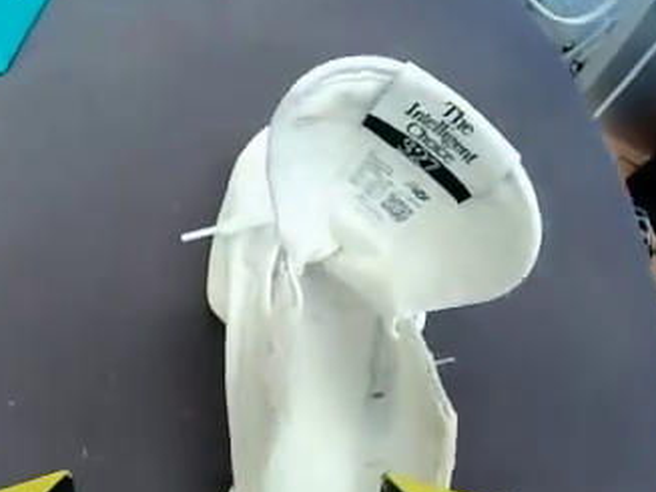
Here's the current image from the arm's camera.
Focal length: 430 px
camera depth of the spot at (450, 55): 40.7 centimeters.
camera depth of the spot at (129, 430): 19.2 centimeters.
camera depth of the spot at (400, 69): 9.6 centimeters.
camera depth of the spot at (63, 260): 22.4 centimeters.
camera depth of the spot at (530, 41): 48.6 centimeters.
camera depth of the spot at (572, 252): 32.9 centimeters.
